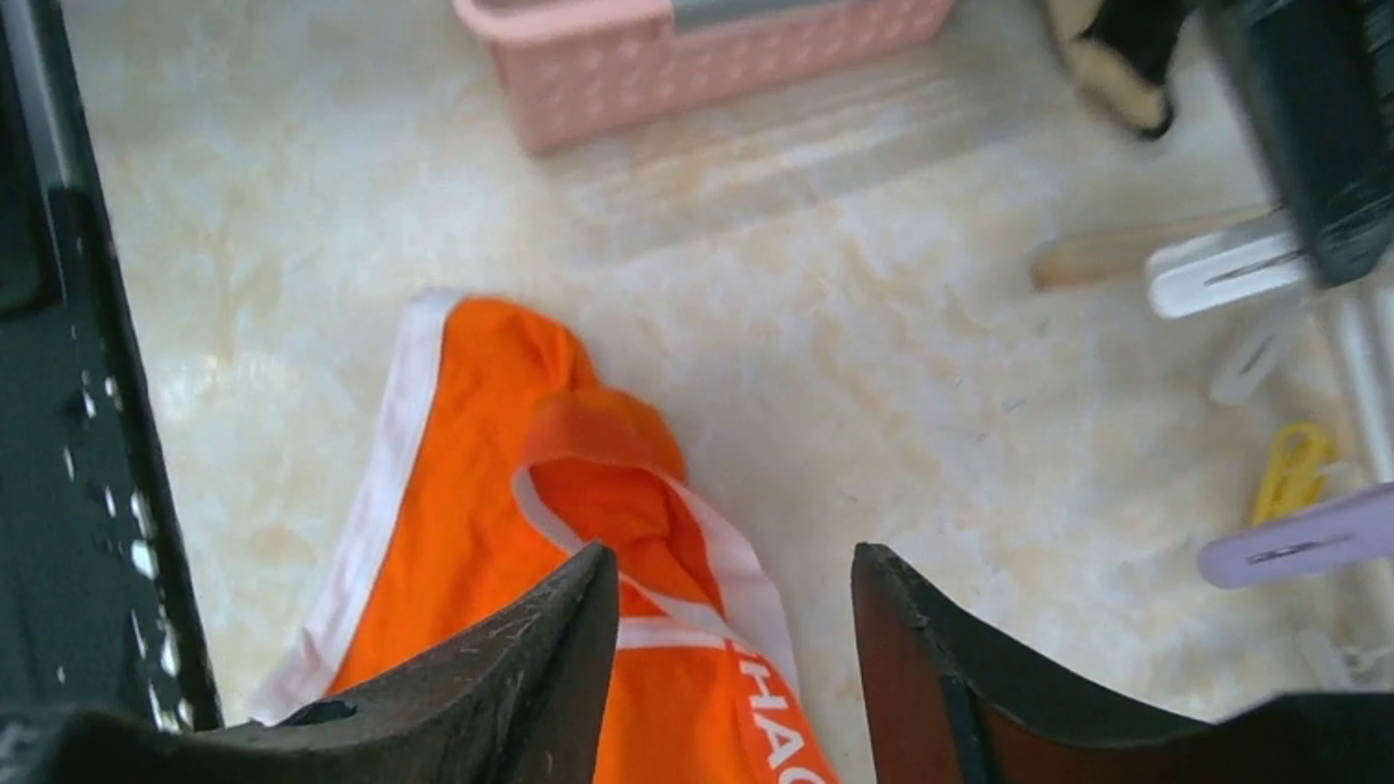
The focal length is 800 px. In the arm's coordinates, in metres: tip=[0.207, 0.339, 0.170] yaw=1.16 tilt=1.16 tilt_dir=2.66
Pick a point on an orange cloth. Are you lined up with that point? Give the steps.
Orange cloth: at (468, 452)
Going straight down, the gripper lands at: (683, 615)
Offset right in the image: about -0.078 m
Offset up in the image: about 0.057 m
Image right, in the arm's axes = (cos(yaw), sin(yaw)) = (cos(1.16), sin(1.16)) = (0.399, 0.917)
Image up, in the arm's axes = (-sin(yaw), cos(yaw)) = (-0.917, 0.399)
Move = offset right * image right + offset up * image up = -0.078 * (0.399, 0.917) + 0.057 * (-0.917, 0.399) = (-0.083, -0.049) m
New position = tip + move = (0.207, 0.339) + (-0.083, -0.049) = (0.124, 0.290) m
Length of the move = sqrt((-0.083)^2 + (-0.049)^2) = 0.096 m
Lined up (within 0.02 m)? 0.096 >= 0.02, so no
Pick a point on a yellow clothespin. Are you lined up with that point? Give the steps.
Yellow clothespin: at (1300, 457)
Going straight down, the gripper lands at: (683, 615)
Offset right in the image: about 0.246 m
Offset up in the image: about 0.064 m
Image right, in the arm's axes = (cos(yaw), sin(yaw)) = (cos(1.16), sin(1.16)) = (0.399, 0.917)
Image up, in the arm's axes = (-sin(yaw), cos(yaw)) = (-0.917, 0.399)
Move = offset right * image right + offset up * image up = 0.246 * (0.399, 0.917) + 0.064 * (-0.917, 0.399) = (0.039, 0.251) m
New position = tip + move = (0.207, 0.339) + (0.039, 0.251) = (0.246, 0.590) m
Length of the move = sqrt(0.039^2 + 0.251^2) = 0.254 m
Lined up (within 0.02 m)? 0.254 >= 0.02, so no
